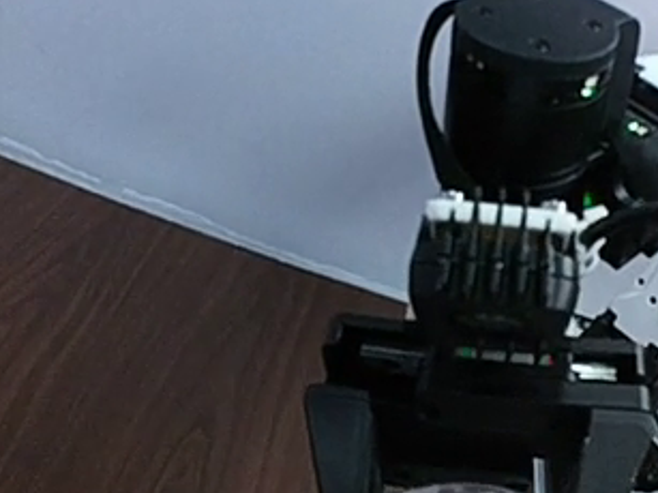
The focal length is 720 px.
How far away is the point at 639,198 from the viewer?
10.63 inches

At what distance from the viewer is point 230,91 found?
0.746 m

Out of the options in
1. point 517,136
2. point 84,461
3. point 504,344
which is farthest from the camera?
point 84,461

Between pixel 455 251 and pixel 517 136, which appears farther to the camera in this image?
pixel 517 136

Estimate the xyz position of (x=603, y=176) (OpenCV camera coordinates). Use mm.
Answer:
(105, -26, 262)

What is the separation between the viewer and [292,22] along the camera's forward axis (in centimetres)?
69.7

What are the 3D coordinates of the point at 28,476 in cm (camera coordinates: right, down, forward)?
(-21.7, 16.3, 47.1)

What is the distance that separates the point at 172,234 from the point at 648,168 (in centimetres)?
56.7

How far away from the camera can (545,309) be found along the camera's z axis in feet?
0.488

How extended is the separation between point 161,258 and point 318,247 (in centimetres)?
18.7

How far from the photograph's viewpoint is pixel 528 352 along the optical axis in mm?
201

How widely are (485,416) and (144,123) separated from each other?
0.665 m

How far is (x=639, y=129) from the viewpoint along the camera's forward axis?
0.289 m

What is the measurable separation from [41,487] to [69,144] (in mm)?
468

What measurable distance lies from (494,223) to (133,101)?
0.690 metres

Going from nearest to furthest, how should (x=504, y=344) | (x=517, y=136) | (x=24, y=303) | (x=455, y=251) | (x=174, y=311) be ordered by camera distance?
(x=455, y=251)
(x=504, y=344)
(x=517, y=136)
(x=24, y=303)
(x=174, y=311)

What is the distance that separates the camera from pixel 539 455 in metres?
0.207

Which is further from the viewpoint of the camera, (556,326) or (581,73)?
(581,73)

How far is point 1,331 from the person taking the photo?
573 mm

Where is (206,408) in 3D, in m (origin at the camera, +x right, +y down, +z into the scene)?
(-0.101, 0.130, 0.571)

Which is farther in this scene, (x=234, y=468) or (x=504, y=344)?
(x=234, y=468)

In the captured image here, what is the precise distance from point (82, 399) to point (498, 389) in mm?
432

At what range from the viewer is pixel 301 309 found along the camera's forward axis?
70.8 centimetres
